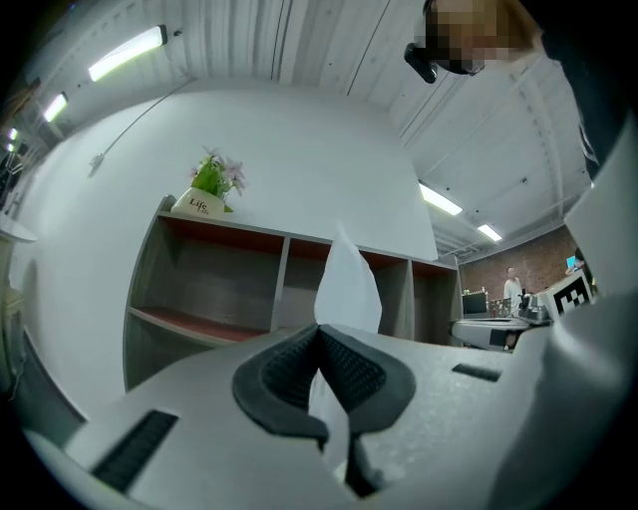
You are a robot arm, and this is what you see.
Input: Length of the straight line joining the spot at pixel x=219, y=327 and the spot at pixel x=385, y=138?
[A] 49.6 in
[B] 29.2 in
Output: A
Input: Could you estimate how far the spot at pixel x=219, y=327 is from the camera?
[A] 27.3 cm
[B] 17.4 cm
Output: A
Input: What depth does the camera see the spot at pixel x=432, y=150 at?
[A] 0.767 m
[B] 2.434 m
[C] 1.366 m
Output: C
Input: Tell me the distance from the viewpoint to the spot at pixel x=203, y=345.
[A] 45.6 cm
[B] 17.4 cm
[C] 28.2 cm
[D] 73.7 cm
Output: C
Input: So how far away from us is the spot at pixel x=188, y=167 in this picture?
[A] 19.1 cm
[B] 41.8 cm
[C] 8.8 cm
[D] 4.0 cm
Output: B
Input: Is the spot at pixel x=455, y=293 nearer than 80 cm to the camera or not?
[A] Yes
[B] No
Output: A
